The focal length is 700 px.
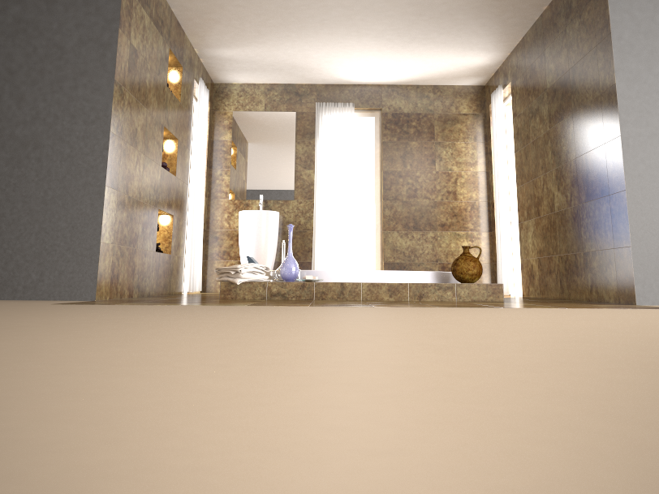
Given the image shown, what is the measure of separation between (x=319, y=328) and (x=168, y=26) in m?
4.70

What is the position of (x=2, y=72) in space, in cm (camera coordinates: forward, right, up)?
(455, -218, 115)

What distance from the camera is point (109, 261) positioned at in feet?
15.4

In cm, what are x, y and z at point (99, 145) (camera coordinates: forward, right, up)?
(452, -150, 65)

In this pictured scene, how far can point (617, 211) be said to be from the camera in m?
4.67

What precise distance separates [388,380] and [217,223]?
7538 millimetres

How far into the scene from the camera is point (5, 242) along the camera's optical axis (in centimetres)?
449

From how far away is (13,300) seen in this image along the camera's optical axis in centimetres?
445

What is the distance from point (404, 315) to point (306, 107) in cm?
598

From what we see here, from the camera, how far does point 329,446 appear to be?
565 mm

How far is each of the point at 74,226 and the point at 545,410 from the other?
13.8ft

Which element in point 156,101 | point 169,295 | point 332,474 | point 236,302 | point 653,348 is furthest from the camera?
point 169,295

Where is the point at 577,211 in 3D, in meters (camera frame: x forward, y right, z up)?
(5.42, 1.90, 0.28)

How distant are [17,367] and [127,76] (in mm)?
4130

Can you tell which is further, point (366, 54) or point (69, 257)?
point (366, 54)

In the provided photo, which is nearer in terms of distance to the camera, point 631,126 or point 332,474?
point 332,474

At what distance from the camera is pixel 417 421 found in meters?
0.67

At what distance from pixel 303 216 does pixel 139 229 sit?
3.15 metres

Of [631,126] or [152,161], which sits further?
[152,161]

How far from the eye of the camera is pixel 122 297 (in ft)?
16.6

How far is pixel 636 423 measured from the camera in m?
0.66

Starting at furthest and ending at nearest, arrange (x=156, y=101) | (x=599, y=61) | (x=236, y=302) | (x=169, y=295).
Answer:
1. (x=169, y=295)
2. (x=156, y=101)
3. (x=599, y=61)
4. (x=236, y=302)

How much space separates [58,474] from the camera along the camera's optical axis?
0.48m
